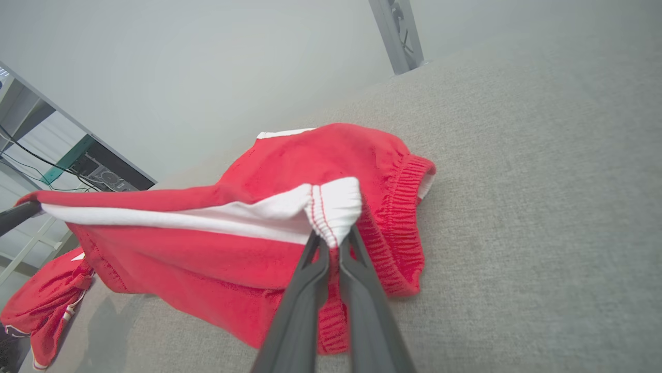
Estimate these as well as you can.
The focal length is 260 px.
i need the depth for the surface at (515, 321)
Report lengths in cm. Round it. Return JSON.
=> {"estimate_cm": 11}
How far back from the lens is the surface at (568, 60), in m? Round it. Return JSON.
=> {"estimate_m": 0.20}
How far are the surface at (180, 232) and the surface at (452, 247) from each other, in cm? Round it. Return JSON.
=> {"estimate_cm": 16}
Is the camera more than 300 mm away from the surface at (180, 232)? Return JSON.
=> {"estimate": false}
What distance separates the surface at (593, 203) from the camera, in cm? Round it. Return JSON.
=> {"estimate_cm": 12}
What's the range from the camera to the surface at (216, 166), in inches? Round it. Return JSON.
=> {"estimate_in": 17}
